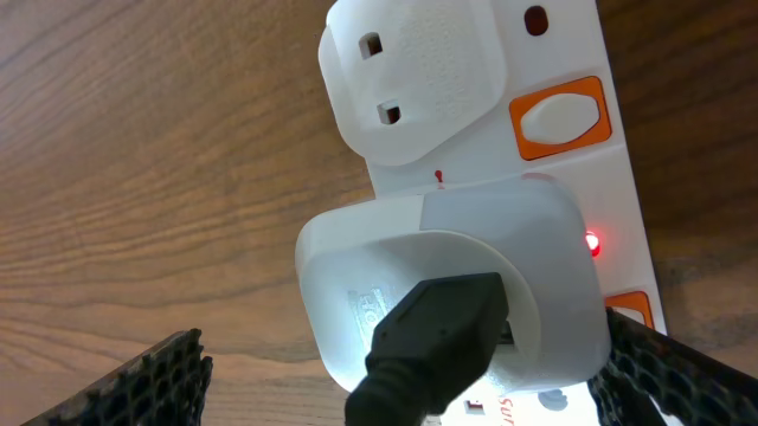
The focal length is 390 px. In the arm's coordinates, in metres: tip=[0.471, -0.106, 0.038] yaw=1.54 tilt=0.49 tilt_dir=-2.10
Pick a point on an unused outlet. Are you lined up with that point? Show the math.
Unused outlet: pixel (370, 43)
Where the gripper would land: (374, 351)
Gap right in the image: about -0.011 m
Gap up in the image: about 0.077 m
Image right, in the arm's axes = (cos(yaw), sin(yaw)) = (cos(1.54), sin(1.54)) = (0.031, 1.000)
Image up, in the arm's axes = (-sin(yaw), cos(yaw)) = (-1.000, 0.031)
Move = gap right * image right + gap up * image up = -0.011 * (0.031, 1.000) + 0.077 * (-1.000, 0.031) = (-0.077, -0.009) m
Goal = tip + move = (0.471, -0.106) + (-0.077, -0.009) = (0.394, -0.115) m
Distance to move = sqrt((-0.077)^2 + (-0.009)^2) = 0.078 m
Lined up (within 0.02 m)? 0.078 >= 0.02, so no
